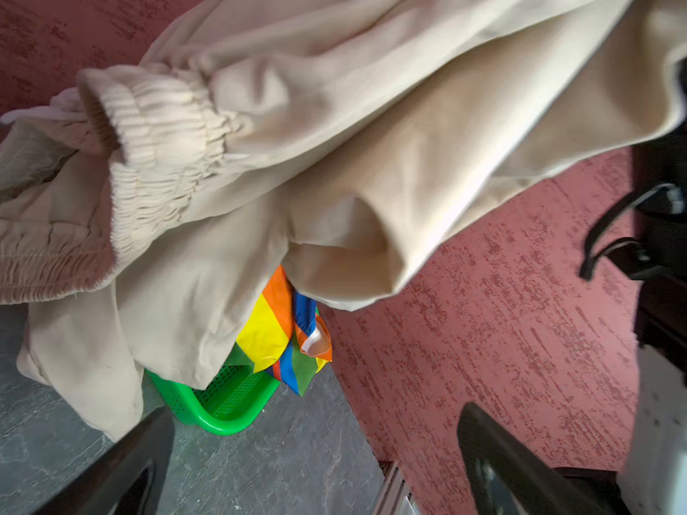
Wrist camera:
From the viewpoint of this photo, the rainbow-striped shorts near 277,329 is 43 cm away.
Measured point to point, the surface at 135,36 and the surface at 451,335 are 77 cm apart.
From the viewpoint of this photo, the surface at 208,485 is 39 cm away.
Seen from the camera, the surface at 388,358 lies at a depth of 78 cm.
